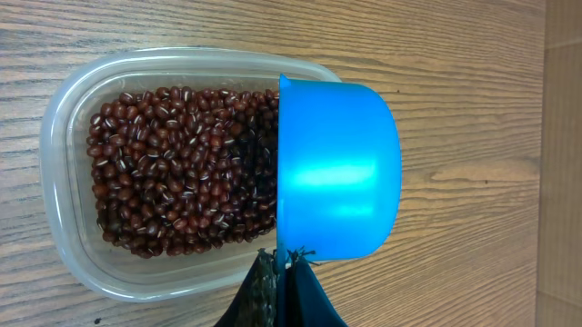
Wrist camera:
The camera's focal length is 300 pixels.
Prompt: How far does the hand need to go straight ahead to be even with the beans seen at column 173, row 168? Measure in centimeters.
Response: 6.6 centimeters.

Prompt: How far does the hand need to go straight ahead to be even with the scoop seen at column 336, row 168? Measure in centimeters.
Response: 1.9 centimeters.

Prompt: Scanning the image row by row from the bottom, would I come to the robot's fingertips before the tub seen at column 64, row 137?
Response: Yes.

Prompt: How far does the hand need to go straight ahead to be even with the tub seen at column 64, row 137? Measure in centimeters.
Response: 3.8 centimeters.

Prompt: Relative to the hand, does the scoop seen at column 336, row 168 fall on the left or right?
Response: Right.

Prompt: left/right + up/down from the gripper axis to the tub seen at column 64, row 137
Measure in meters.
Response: Left 0.090 meters, up 0.032 meters.

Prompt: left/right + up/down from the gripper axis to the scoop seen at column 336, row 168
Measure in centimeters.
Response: Right 1.7 centimeters, up 2.7 centimeters.

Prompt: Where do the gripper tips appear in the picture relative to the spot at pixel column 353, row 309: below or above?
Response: Above.

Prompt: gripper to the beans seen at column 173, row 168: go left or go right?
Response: Left.

